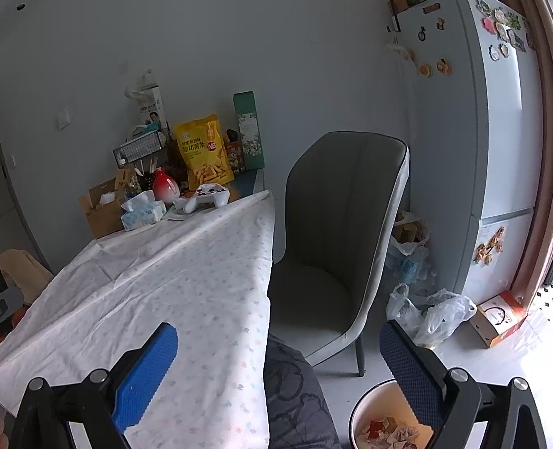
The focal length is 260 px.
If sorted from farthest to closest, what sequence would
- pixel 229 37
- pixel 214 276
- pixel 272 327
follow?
1. pixel 229 37
2. pixel 272 327
3. pixel 214 276

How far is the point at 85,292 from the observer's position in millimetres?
469

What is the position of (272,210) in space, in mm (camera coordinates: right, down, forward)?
(-11, -36, 669)

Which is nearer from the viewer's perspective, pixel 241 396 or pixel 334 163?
pixel 241 396

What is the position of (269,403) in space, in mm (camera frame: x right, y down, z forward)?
(-9, 229, 271)

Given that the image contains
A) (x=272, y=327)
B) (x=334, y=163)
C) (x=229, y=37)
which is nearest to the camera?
(x=272, y=327)

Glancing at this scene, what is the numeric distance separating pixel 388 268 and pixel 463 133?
713mm

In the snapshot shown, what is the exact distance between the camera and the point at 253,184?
906 millimetres

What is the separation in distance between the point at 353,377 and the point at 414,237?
2.289 feet

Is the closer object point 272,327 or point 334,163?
point 272,327

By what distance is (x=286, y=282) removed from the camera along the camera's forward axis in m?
0.835

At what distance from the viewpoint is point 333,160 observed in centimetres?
74.5

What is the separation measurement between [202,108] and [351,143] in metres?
0.715

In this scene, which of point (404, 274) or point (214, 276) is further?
point (404, 274)

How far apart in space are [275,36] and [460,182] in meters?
0.976

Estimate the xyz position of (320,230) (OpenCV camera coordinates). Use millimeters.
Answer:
(142, 18, 826)

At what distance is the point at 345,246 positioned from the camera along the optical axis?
2.402 ft

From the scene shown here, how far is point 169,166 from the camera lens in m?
1.095

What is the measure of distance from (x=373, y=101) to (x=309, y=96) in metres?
0.298

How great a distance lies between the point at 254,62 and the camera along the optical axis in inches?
38.25

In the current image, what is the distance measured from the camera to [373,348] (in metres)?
0.967

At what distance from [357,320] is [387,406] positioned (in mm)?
264

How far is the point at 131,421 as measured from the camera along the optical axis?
0.055 meters
